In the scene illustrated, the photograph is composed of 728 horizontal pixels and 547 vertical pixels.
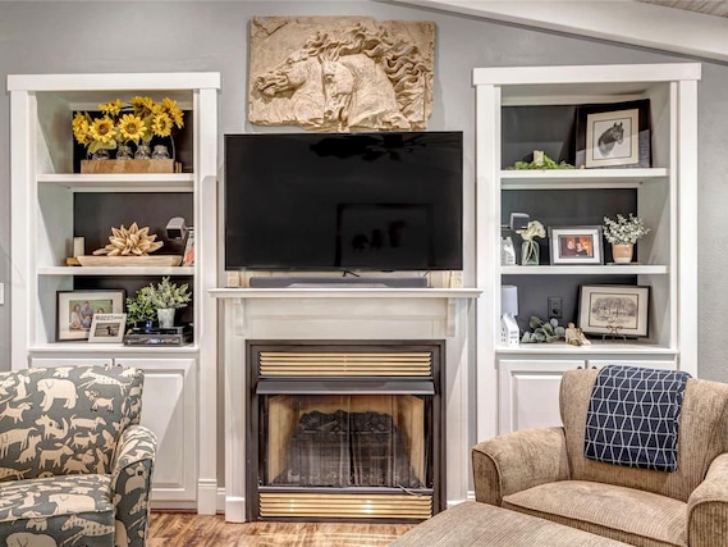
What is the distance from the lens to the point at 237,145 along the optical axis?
9.80ft

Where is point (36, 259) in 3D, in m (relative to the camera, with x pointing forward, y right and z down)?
(3.14, -1.71, -0.07)

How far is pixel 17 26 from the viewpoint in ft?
10.3

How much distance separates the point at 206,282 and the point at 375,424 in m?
1.12

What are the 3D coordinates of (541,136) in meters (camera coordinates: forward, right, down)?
(3.39, 0.99, -0.76)

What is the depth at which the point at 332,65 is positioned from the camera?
3.08 m

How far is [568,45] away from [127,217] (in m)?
2.55

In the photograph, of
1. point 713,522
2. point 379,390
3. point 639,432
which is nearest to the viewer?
point 713,522

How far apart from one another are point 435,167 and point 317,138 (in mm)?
596

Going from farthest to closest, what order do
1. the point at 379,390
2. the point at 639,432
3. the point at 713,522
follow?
the point at 379,390, the point at 639,432, the point at 713,522

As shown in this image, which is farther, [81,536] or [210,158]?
[210,158]

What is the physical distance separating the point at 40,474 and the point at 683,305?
3.03 metres

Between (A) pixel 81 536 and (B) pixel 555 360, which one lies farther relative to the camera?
(B) pixel 555 360

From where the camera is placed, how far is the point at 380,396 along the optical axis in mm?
3026

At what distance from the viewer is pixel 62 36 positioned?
3131 mm

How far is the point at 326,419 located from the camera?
3036 mm

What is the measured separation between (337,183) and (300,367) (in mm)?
921

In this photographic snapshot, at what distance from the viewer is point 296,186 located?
300cm

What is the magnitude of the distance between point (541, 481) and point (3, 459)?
2.11 m

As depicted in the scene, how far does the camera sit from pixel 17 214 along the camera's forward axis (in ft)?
10.2

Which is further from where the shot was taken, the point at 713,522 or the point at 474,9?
the point at 474,9

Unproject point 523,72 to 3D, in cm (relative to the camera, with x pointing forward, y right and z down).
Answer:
(306, 80, -101)

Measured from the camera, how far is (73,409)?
2.47m
